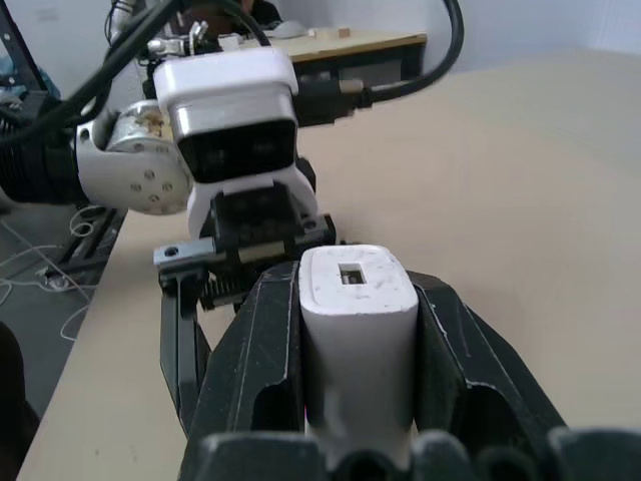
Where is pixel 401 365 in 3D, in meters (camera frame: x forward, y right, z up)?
(0.072, 0.016, -0.023)

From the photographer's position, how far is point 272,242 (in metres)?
0.15

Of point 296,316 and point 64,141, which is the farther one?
point 64,141

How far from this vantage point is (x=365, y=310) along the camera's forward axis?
0.228 ft

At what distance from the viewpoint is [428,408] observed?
68 mm

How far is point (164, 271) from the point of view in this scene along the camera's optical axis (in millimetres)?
146

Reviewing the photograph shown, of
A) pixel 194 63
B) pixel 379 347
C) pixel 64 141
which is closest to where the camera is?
pixel 379 347

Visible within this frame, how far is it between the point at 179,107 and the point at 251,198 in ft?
0.16

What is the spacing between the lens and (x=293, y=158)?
0.16 meters

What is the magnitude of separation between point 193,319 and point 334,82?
0.10 m

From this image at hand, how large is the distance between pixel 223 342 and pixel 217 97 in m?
0.09

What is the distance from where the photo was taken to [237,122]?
0.13 meters

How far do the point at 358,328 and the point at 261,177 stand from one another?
0.368ft

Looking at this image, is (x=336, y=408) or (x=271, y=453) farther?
(x=336, y=408)

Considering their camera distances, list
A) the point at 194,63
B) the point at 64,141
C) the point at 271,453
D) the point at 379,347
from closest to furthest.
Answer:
the point at 271,453, the point at 379,347, the point at 194,63, the point at 64,141

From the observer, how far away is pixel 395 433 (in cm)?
7.6

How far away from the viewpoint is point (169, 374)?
12.6 centimetres

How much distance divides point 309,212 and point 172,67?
0.09 meters

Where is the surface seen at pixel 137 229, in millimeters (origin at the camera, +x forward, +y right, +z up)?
(331, -149, 8)

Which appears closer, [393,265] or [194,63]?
[393,265]

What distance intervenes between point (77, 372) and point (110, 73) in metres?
0.15

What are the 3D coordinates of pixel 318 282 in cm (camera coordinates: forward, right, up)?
(7.8, 0.1, -0.8)

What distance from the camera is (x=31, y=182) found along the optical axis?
230mm
